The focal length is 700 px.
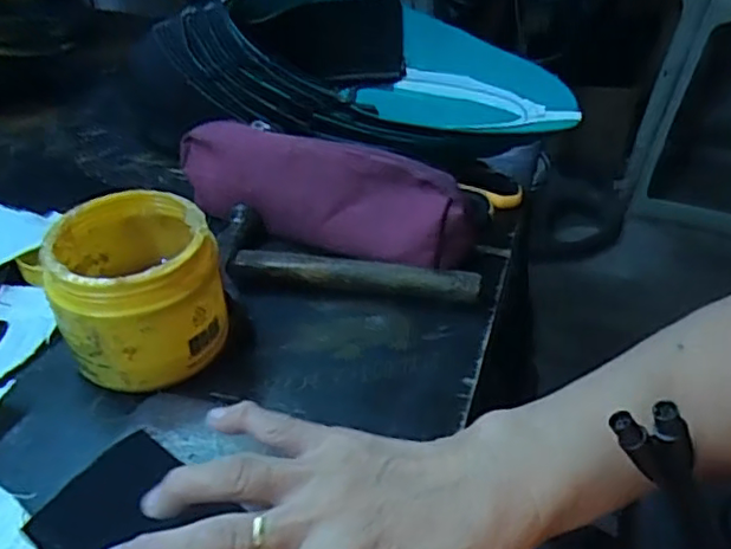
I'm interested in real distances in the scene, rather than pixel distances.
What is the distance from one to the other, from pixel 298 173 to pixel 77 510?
0.850ft

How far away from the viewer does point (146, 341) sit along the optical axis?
377 mm

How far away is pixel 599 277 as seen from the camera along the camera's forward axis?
162.1 centimetres

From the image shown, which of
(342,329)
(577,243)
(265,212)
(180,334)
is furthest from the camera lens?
(577,243)

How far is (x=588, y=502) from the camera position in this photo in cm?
29.2

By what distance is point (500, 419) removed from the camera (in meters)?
0.311

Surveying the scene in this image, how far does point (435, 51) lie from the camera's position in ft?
2.051

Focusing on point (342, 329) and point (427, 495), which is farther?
point (342, 329)

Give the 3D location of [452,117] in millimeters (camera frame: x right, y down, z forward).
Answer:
(78, -140, 631)

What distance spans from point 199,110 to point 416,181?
198mm

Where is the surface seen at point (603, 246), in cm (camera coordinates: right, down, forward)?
(56.8, -6.6, 167.9)

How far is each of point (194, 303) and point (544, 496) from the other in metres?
0.210

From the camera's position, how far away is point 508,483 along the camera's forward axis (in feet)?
0.941

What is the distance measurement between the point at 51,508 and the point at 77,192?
33.1 cm

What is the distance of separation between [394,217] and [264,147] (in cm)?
10.8

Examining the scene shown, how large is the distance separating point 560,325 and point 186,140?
3.935ft

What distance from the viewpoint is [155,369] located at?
39.3 cm

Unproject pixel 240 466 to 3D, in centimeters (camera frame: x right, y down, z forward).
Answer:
(-5.2, 8.1, 29.5)

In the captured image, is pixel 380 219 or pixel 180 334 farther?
pixel 380 219

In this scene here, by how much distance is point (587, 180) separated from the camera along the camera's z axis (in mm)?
1719

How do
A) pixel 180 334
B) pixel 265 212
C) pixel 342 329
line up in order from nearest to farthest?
pixel 180 334 → pixel 342 329 → pixel 265 212

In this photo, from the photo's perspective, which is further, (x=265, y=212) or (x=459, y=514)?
(x=265, y=212)

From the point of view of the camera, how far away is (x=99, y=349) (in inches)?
15.02
